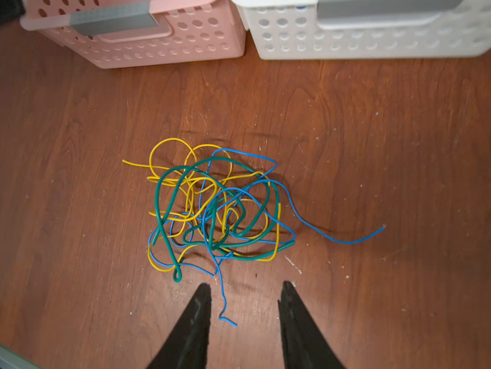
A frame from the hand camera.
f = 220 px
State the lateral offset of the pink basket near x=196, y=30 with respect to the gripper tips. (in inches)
Left by 1.8 in.
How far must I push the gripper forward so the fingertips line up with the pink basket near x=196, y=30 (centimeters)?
16.4 cm.
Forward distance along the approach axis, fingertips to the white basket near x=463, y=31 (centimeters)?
11.9 cm.
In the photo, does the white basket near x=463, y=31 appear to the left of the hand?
Nope.
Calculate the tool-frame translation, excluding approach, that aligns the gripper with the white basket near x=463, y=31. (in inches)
Right by 6.1 in; up by 4.1 in.
